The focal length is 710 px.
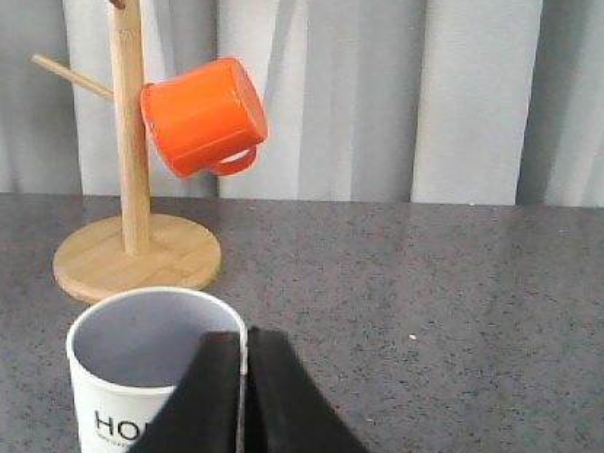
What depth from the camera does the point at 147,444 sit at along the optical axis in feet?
0.258

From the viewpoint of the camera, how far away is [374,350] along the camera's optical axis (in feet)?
1.607

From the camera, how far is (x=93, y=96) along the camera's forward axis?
0.643 m

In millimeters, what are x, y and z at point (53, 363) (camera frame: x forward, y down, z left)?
(455, 89, 161)

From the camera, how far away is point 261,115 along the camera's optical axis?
528 mm

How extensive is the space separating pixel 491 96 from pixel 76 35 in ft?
1.207

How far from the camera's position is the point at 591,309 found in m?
0.547

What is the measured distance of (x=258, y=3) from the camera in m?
0.597

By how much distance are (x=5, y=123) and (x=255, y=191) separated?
0.247 m

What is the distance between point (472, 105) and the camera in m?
0.638

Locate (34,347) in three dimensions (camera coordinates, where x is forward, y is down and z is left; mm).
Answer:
(467, 81, 178)

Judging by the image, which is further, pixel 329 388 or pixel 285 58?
pixel 285 58

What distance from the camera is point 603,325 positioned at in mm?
531

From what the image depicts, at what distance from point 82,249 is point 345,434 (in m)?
0.508

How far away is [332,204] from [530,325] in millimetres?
219

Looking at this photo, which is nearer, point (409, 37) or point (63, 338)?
point (63, 338)

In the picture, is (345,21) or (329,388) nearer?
(329,388)

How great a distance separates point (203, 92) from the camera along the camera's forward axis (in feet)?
1.580

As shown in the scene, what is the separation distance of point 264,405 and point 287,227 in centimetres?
54.4

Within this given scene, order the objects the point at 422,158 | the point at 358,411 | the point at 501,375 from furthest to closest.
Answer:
the point at 422,158 > the point at 501,375 > the point at 358,411

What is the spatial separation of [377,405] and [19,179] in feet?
1.424

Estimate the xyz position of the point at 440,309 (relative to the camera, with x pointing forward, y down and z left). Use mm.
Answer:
(536, 60, -100)

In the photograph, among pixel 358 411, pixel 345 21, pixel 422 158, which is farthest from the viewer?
pixel 422 158
